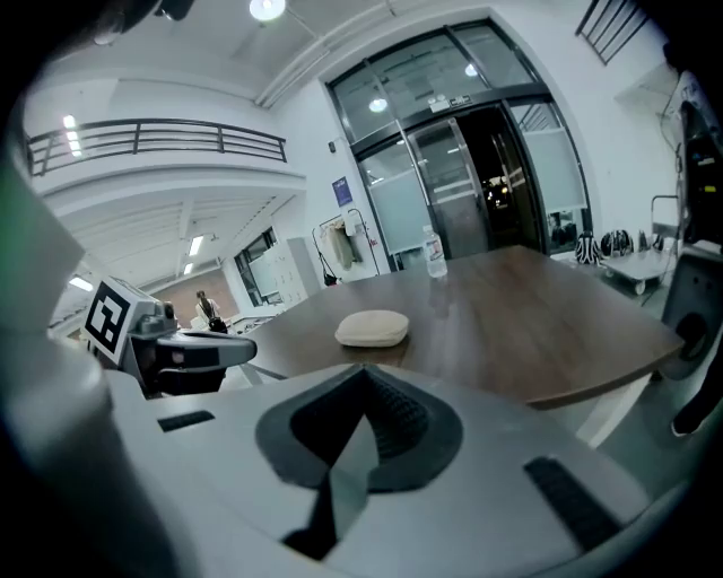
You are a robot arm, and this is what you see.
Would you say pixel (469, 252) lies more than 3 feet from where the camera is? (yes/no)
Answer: yes
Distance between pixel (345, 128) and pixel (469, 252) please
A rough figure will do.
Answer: roughly 10 feet
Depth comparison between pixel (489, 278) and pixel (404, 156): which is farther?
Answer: pixel (404, 156)
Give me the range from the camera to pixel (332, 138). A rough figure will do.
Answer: roughly 8 feet
